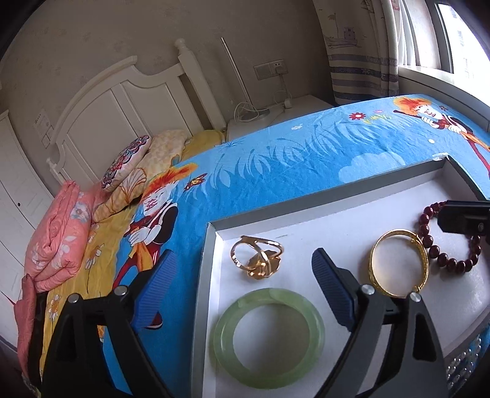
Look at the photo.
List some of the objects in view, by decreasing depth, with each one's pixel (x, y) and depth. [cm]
yellow pillow: [201, 142]; 88.1 cm
white wooden headboard: [122, 103]; 83.0 cm
yellow pillow: [166, 148]; 83.0 cm
white nightstand: [308, 104]; 79.8 cm
colorful patterned pillow: [128, 159]; 73.5 cm
gold ring: [264, 264]; 15.1 cm
green jade bangle: [224, 329]; 11.3 cm

